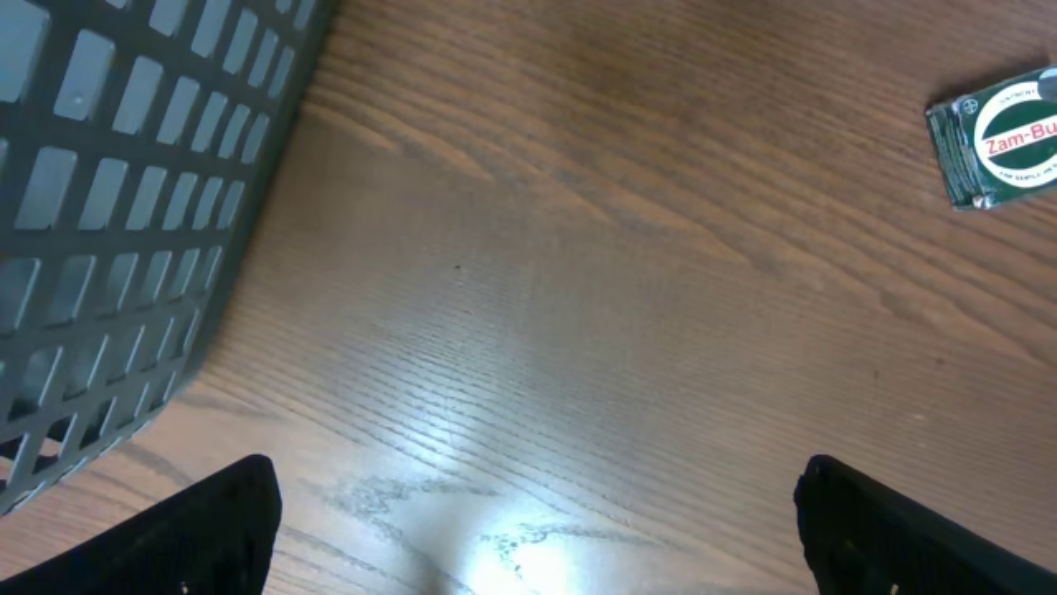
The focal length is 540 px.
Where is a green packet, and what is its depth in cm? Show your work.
Location: (993, 129)
Edges: (988, 88), (1023, 195)
Apparent size = √((1023 − 988)² + (195 − 88)²) = 113 px
True size ≈ 6.1 cm
Depth = focal length × true size / apparent size = 540 × 6.1 / 113 = 29.2 cm
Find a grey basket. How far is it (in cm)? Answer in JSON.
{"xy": [152, 85], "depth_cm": 18.2}
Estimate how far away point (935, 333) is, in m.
0.319
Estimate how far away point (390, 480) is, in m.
0.339
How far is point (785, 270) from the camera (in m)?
0.319
